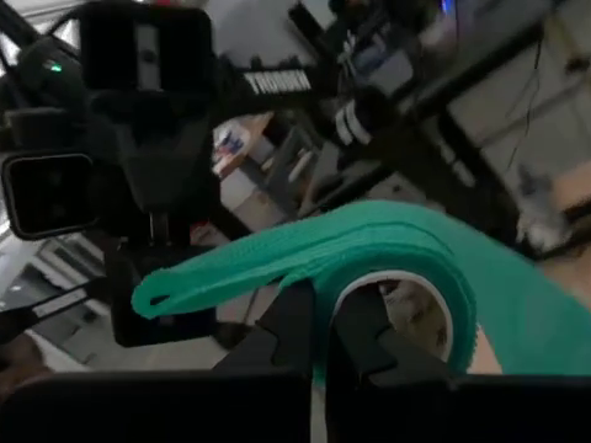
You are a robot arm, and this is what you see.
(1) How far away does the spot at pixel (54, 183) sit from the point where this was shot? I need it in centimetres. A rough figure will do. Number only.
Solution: 21
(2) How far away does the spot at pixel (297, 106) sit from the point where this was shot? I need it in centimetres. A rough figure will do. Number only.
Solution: 43
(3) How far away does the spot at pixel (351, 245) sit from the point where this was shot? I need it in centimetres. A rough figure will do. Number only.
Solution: 10
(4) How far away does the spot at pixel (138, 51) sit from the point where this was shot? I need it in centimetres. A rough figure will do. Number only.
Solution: 19
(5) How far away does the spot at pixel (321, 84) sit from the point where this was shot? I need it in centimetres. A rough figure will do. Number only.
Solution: 46
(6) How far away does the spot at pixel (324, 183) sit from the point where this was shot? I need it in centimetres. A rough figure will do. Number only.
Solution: 126
